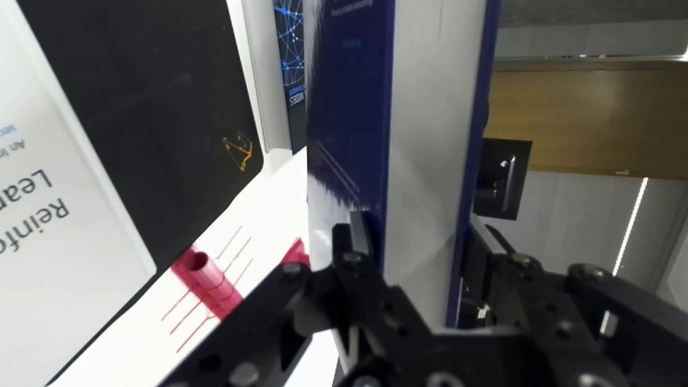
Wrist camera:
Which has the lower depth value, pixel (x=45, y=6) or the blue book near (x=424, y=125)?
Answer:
The blue book near (x=424, y=125).
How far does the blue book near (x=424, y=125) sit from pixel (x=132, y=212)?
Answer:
321 millimetres.
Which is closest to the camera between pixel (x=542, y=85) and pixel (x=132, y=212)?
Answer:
Pixel (x=132, y=212).
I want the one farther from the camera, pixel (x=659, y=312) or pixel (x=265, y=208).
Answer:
Pixel (x=265, y=208).
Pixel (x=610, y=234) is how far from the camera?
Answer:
4280 millimetres.
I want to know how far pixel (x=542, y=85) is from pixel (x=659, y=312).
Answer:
3979 millimetres.
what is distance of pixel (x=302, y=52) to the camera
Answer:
565 millimetres.
